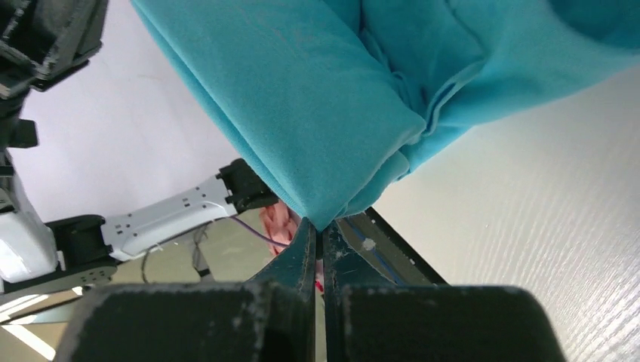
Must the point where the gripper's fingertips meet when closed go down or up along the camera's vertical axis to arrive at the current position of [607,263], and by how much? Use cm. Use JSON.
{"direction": "down", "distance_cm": 2.2}

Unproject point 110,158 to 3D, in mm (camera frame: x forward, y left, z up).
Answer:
(735, 485, 54)

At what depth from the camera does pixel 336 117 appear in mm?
142

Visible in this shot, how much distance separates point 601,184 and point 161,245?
1.834 ft

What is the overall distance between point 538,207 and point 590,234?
0.088ft

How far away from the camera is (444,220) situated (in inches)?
10.56

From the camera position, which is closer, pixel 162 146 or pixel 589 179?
pixel 589 179

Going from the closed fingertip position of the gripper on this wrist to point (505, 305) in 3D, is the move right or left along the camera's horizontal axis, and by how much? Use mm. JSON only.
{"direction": "right", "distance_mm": 19}

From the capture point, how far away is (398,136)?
0.139 metres

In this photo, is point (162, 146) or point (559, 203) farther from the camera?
point (162, 146)

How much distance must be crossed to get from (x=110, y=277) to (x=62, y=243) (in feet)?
0.273

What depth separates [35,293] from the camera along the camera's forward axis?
1.431 feet

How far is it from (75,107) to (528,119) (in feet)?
2.605

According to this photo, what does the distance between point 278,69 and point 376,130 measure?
0.053m

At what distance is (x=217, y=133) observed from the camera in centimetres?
82.3

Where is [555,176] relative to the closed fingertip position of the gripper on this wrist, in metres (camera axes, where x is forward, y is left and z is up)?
(0.013, -0.118, 0.020)

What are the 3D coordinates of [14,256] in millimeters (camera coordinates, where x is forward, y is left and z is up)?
(380, 364, -88)

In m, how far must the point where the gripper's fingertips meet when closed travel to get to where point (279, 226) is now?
0.864

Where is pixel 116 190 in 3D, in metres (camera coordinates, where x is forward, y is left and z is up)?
(0.775, 0.496, -0.019)

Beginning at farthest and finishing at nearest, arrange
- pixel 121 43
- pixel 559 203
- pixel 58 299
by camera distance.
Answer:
pixel 121 43 > pixel 58 299 > pixel 559 203

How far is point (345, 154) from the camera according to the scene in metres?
0.136

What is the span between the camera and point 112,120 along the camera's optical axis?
699 millimetres

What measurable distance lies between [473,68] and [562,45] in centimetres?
3.4

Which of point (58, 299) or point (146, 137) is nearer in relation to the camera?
point (58, 299)

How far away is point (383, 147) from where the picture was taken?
0.451 ft

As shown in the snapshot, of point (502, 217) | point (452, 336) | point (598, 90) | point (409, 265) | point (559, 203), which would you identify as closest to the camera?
point (452, 336)

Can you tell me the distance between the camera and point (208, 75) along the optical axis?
14.5cm
